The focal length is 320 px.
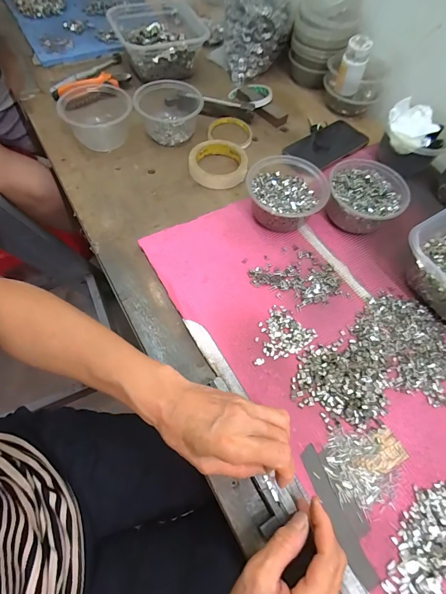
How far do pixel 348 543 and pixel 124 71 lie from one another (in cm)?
83.0

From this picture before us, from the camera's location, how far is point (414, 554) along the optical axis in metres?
0.299

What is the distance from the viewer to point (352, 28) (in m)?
0.597

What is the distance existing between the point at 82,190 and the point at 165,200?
129mm

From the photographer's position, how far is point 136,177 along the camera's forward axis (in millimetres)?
530

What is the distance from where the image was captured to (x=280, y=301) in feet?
1.393

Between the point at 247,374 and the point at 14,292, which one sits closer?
the point at 14,292

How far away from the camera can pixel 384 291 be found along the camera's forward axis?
441 millimetres

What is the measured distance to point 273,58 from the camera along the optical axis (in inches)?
26.88

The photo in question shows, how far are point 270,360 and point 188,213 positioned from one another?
259 millimetres

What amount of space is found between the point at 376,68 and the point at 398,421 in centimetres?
64.6

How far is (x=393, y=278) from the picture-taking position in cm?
45.3

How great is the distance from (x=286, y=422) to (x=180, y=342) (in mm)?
166

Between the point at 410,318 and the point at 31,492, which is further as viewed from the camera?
the point at 410,318

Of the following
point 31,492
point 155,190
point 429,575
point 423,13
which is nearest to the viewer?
point 429,575

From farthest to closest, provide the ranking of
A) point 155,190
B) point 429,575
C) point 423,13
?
point 423,13, point 155,190, point 429,575

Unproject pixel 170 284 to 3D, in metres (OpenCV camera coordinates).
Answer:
(-0.072, -0.017, 0.433)

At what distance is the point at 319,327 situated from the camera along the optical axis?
410mm

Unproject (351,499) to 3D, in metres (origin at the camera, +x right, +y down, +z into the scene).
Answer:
(0.129, 0.204, 0.321)

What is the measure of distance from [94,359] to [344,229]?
38.4 cm

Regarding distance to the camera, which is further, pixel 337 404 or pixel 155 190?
pixel 155 190

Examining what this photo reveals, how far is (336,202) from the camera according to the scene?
1.483 ft

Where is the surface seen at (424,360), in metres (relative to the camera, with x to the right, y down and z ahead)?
(0.249, 0.078, 0.394)
